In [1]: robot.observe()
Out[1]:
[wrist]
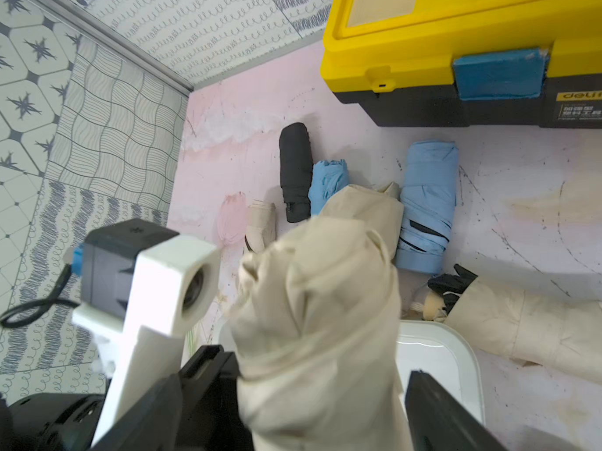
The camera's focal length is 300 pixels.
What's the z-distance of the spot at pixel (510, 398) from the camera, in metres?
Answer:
Roughly 0.323 m.
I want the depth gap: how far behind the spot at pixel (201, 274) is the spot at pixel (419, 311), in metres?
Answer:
Roughly 0.246 m.
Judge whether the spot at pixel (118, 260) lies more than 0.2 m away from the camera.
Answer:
No.
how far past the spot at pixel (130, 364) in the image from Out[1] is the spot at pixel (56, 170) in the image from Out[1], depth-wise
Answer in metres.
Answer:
Roughly 0.486 m.
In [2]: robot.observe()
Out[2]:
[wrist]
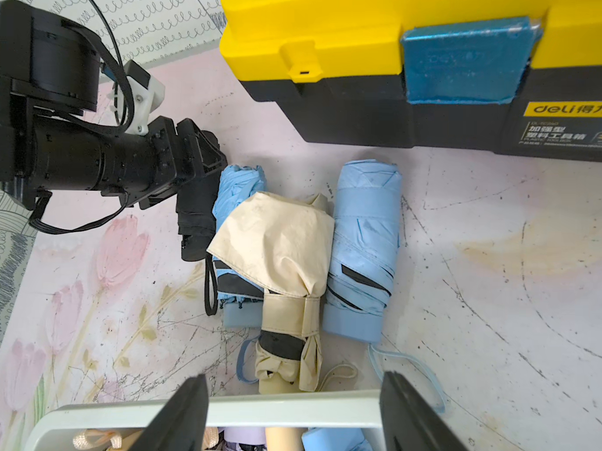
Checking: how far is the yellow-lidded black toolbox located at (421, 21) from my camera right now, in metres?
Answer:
Roughly 0.170 m.
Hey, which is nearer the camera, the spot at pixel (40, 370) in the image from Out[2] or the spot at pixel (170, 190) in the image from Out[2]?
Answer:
The spot at pixel (170, 190) in the image from Out[2].
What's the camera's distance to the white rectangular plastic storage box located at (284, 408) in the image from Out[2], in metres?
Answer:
Roughly 0.152 m.
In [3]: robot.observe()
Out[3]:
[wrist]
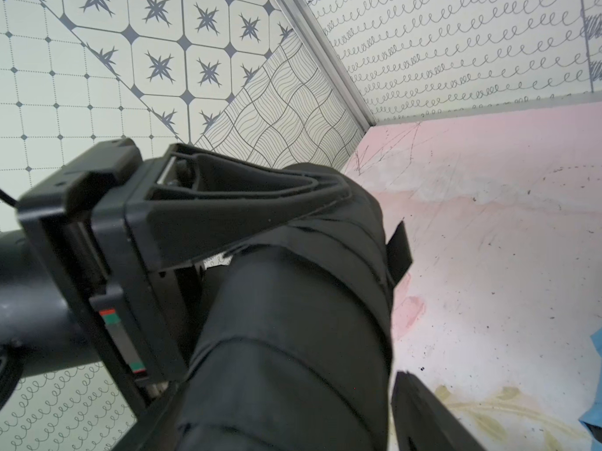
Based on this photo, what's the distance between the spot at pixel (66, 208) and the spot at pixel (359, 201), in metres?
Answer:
Roughly 0.099 m.
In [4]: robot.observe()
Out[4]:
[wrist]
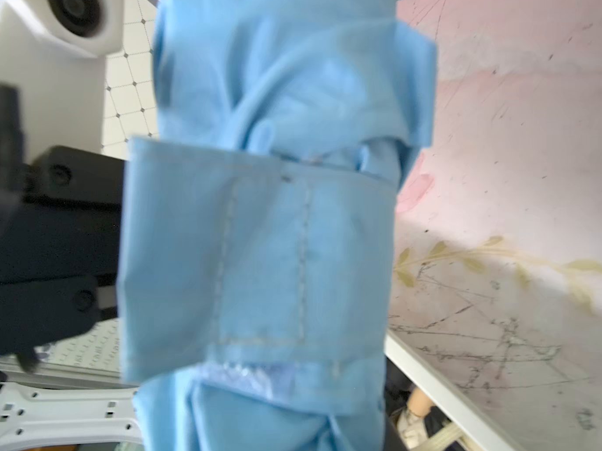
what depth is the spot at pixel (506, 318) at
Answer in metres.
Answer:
Roughly 0.291 m.
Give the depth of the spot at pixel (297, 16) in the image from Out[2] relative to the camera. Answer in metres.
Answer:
Roughly 0.194 m.
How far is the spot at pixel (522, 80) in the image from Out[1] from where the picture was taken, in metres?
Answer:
Roughly 0.258 m.
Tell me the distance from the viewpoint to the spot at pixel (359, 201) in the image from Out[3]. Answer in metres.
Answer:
Roughly 0.123 m.
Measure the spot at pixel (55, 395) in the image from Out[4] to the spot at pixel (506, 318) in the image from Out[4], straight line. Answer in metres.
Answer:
Roughly 0.512 m.
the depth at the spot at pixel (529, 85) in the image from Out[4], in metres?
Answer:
Roughly 0.358 m.
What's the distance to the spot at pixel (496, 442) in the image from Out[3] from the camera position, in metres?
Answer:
Roughly 0.252 m.
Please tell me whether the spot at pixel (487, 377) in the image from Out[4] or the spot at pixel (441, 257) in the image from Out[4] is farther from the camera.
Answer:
The spot at pixel (441, 257) in the image from Out[4].
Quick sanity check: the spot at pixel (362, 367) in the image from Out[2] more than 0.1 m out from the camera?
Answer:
Yes.
